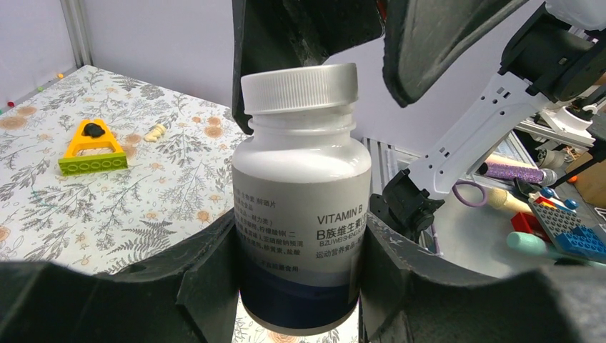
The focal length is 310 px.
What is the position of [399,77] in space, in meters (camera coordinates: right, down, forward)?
(0.024, -0.025, 0.078)

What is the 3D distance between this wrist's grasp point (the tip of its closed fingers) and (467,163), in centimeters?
37.5

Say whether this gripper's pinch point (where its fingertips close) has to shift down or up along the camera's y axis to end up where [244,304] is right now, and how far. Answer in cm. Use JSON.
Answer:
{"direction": "down", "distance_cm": 3.2}

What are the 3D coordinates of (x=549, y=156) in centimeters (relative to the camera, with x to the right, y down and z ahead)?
(129.5, -9.8, 160.2)

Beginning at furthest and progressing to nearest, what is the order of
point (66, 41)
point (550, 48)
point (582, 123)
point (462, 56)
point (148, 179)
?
1. point (582, 123)
2. point (66, 41)
3. point (462, 56)
4. point (148, 179)
5. point (550, 48)

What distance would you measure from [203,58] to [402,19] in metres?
0.752

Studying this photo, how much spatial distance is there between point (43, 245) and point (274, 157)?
1.606 feet

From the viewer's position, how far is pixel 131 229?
470 mm

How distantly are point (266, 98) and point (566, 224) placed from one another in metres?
0.806

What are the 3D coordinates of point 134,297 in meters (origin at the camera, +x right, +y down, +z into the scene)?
(-0.028, 0.020, 0.050)

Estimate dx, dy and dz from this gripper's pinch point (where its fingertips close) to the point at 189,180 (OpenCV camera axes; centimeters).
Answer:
(-21.1, -0.8, 42.0)

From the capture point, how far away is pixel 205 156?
2.048 feet

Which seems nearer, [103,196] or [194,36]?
[103,196]

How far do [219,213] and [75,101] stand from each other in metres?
0.418

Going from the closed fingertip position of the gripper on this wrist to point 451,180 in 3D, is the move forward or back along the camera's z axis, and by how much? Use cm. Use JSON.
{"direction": "forward", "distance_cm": 30.7}

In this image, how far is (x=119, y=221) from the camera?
47.4 cm

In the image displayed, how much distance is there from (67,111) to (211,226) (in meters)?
0.686

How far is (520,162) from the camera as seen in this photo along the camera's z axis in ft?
2.850

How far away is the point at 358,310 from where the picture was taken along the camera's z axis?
17.92 inches

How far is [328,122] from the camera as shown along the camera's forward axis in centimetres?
9.4

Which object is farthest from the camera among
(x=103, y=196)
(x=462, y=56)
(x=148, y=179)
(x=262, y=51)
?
(x=462, y=56)

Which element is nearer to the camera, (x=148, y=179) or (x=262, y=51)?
(x=262, y=51)

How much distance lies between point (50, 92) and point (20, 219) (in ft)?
1.112

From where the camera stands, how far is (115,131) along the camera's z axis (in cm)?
60.9

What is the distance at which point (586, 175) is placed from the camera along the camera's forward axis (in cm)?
249.4

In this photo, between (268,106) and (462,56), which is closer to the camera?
(268,106)

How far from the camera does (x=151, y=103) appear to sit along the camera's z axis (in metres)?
0.700
